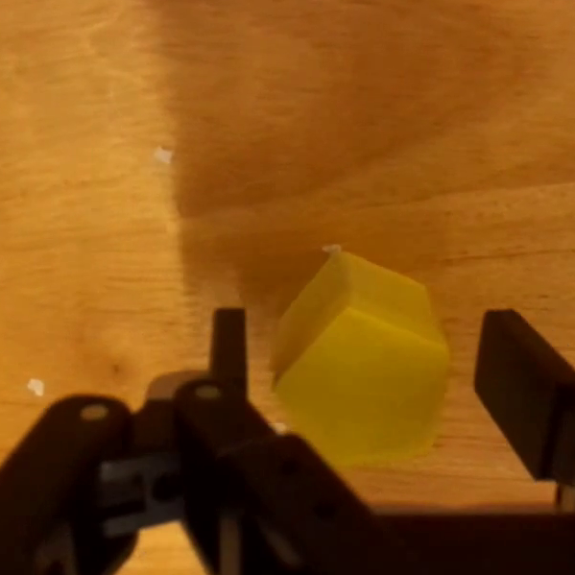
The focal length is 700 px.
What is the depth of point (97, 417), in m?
0.112
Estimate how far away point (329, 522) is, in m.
0.083
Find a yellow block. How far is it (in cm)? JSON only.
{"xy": [371, 380], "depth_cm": 14.8}
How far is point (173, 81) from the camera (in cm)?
17.3
